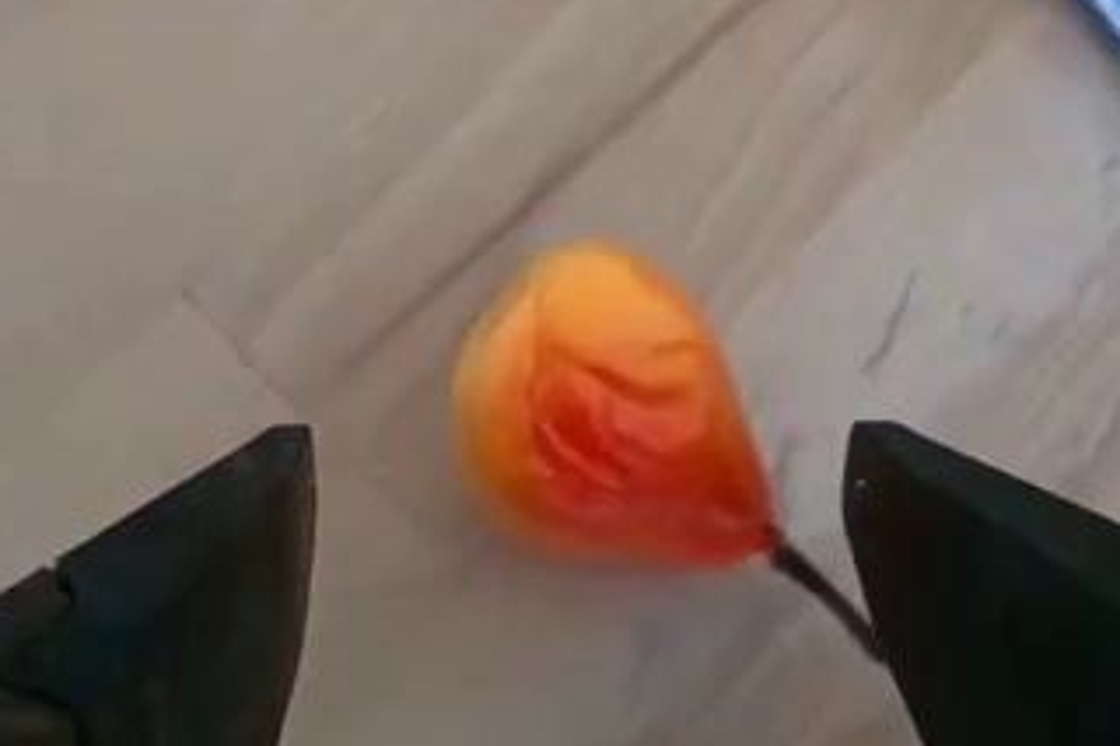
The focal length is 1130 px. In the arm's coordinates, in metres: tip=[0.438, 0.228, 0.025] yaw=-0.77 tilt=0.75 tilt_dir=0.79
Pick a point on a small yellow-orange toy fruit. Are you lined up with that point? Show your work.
Small yellow-orange toy fruit: at (607, 401)
Where the gripper would land, going straight down: (575, 468)
Error right in the picture ≈ 0.003 m
Error up in the picture ≈ 0.004 m
Picture right, in the arm's axes = (cos(yaw), sin(yaw)) = (cos(-0.77), sin(-0.77)) = (0.718, -0.696)
Picture up, in the arm's axes = (-sin(yaw), cos(yaw)) = (0.696, 0.718)
Move = error right · picture right + error up · picture up = 0.003 · (0.718, -0.696) + 0.004 · (0.696, 0.718) = (0.005, 0.001) m
Target = tip + move = (0.438, 0.228) + (0.005, 0.001) = (0.443, 0.229) m
Length of the move = √(0.005² + 0.001²) = 0.005 m
Lined up (within 0.02 m)? 0.005 < 0.02, so yes
